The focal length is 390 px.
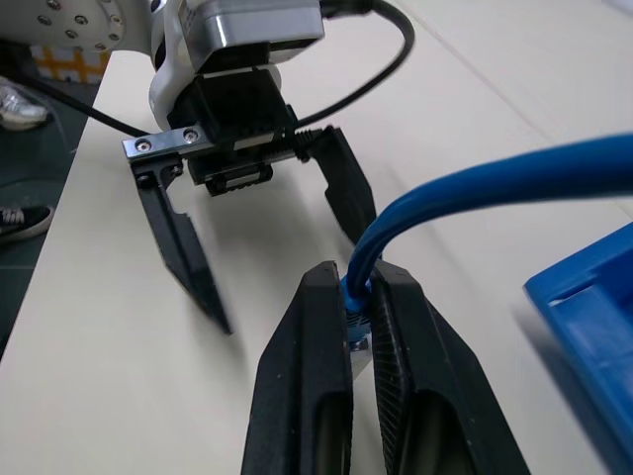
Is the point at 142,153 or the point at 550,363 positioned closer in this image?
the point at 142,153

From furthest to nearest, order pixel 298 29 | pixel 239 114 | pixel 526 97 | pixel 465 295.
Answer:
pixel 526 97
pixel 465 295
pixel 239 114
pixel 298 29

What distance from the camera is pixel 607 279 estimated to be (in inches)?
6.98

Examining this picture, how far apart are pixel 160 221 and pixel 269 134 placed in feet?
0.20

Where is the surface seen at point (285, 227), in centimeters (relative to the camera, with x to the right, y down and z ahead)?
(-1.6, -0.7, 23.9)

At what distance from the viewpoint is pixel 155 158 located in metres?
0.16

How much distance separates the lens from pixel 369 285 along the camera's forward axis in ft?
0.28

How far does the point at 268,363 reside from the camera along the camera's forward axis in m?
0.07

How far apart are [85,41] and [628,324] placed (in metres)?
0.28

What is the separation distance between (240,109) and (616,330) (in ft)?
0.59

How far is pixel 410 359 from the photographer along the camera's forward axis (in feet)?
0.21

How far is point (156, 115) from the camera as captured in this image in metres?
0.18

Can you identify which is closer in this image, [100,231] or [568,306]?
[568,306]

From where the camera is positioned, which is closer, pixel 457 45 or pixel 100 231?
pixel 100 231

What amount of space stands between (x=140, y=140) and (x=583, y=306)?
19.8cm

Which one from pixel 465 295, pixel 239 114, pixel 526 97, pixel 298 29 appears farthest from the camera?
pixel 526 97

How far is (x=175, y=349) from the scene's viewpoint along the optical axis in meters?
0.18

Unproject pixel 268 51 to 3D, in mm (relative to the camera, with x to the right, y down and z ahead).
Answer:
(-15, -66, 138)

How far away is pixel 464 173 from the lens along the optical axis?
2.24 inches

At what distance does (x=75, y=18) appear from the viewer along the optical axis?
0.19m

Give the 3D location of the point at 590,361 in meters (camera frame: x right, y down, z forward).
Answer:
(0.113, 0.050, 0.155)

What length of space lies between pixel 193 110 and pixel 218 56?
43mm

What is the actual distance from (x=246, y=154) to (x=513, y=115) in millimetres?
283
